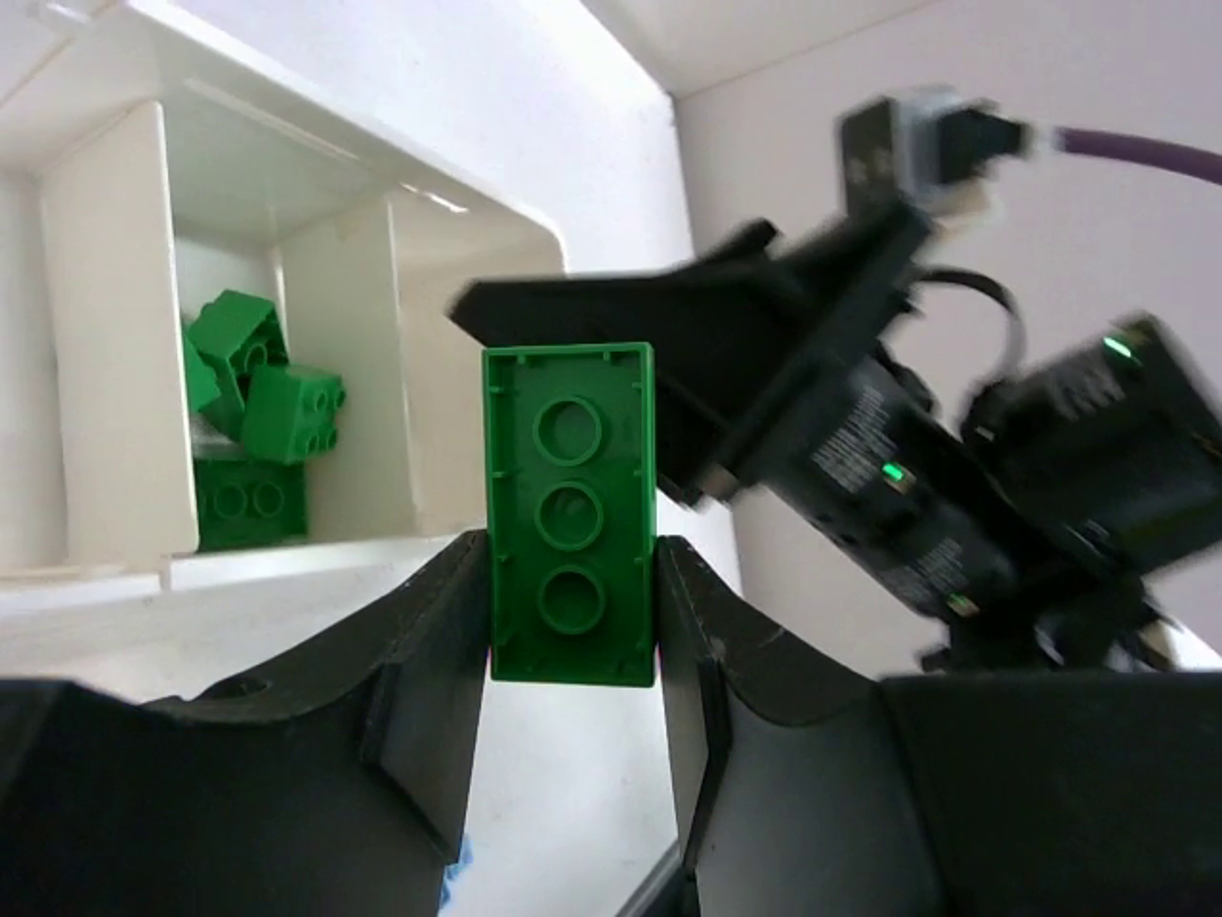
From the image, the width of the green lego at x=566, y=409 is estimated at 3.1 cm.
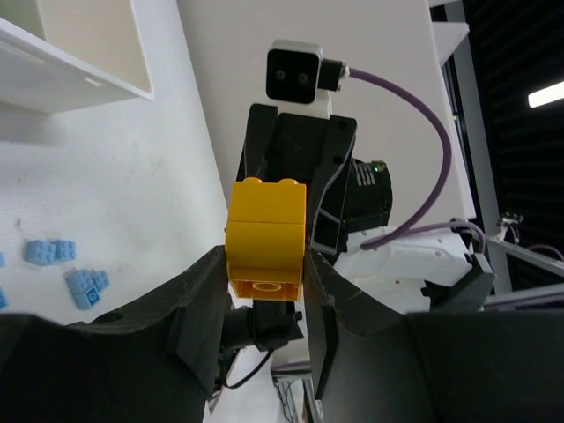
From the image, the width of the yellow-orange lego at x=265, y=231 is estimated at 3.2 cm.
